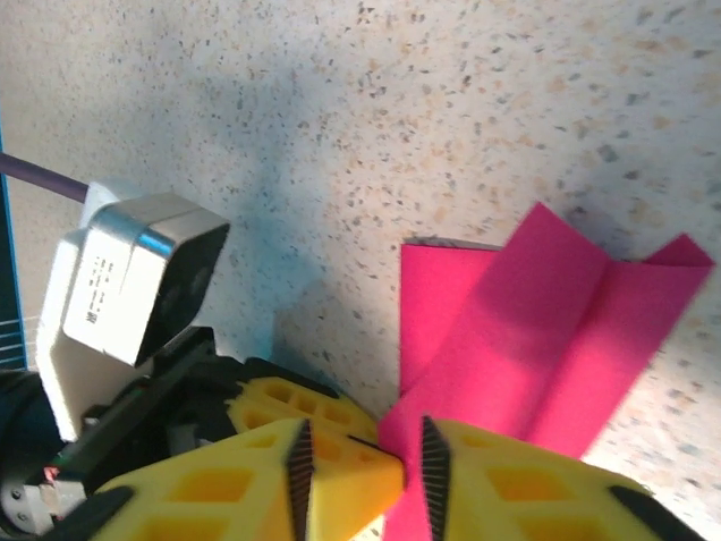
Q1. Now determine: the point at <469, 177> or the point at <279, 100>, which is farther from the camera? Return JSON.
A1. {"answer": "point at <279, 100>"}

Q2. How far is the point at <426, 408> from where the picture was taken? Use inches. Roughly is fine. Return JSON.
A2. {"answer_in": 6}

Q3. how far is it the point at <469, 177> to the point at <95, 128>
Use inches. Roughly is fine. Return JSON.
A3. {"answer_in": 12}

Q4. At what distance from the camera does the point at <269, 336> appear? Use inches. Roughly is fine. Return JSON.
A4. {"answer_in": 8}

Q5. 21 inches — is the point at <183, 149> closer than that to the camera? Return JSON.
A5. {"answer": true}

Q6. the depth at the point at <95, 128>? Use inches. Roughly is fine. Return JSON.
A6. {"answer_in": 12}

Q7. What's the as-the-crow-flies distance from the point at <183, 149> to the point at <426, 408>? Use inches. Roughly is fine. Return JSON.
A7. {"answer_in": 7}

